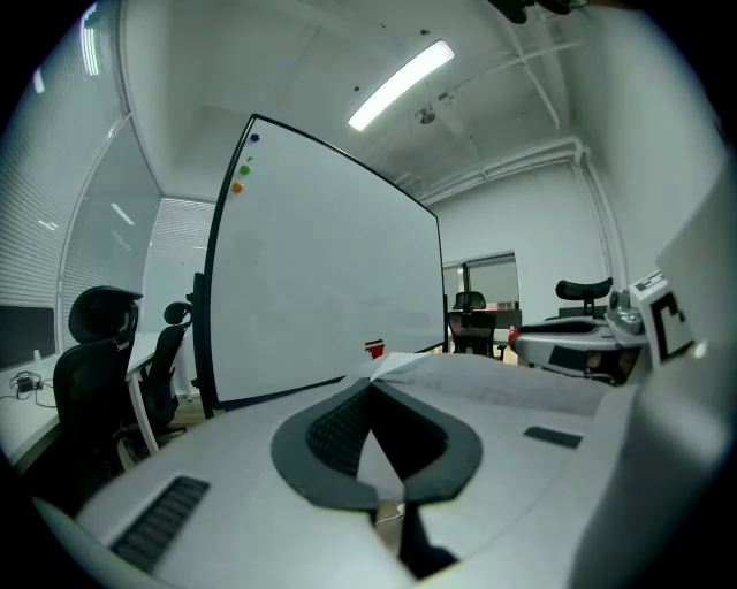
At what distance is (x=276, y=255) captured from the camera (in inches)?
17.32

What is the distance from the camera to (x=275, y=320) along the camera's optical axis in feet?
1.404

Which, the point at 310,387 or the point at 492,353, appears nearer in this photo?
the point at 310,387

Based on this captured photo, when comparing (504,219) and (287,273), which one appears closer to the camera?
(287,273)

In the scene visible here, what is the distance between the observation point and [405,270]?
83.0cm

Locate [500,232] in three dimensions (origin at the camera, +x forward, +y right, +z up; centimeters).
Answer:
(204.8, 187.5, 87.2)

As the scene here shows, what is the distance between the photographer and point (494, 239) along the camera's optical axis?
6.946 feet

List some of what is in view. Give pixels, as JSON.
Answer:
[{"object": "paper", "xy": [506, 385]}]

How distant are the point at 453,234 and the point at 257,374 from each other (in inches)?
120.62

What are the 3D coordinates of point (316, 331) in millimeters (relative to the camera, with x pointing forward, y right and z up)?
(503, -156, -114)

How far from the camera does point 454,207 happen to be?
260.0cm

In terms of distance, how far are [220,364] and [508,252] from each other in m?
2.897

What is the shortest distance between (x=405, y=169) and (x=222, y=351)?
3.431m

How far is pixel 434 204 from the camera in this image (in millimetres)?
2882

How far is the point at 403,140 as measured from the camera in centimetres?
210.0

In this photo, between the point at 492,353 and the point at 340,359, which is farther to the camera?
the point at 492,353

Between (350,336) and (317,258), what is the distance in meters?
0.284

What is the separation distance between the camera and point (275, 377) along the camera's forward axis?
0.411m
